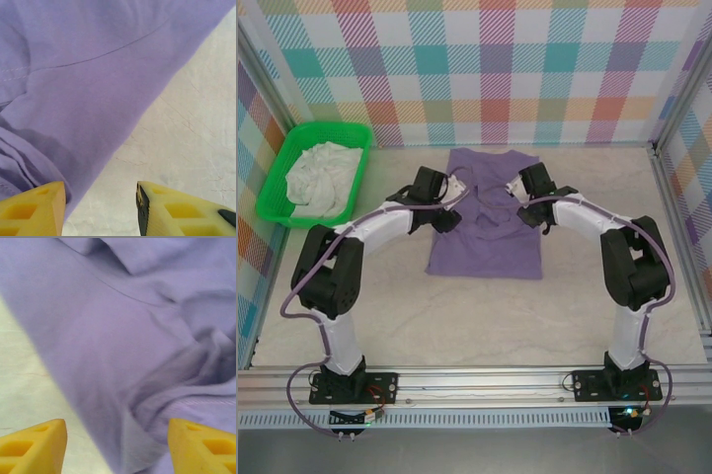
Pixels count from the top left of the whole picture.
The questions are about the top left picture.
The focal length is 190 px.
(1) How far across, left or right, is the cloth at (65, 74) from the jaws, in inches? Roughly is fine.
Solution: 1 in to the left.
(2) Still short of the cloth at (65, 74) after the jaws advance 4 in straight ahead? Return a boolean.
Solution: False
